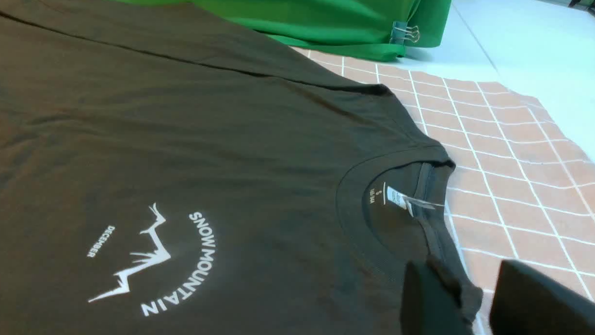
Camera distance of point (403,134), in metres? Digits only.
0.474
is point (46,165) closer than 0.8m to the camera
Yes.
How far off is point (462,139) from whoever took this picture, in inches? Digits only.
19.3
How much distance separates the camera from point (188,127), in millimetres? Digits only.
417
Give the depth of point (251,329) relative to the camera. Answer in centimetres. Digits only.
25.3
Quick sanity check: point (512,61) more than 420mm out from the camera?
Yes.
